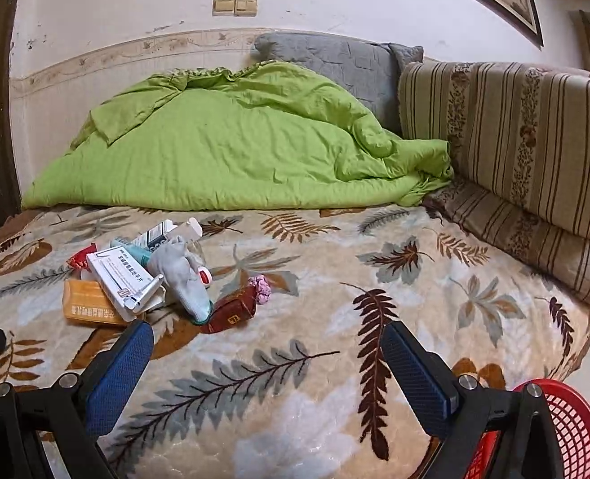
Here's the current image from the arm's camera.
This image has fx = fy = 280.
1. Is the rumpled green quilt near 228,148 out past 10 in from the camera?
Yep
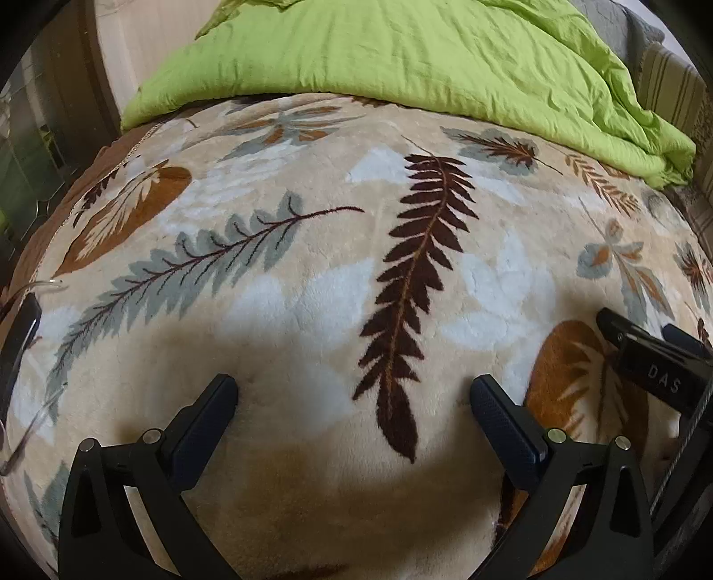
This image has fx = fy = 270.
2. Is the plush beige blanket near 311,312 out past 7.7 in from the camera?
Nope
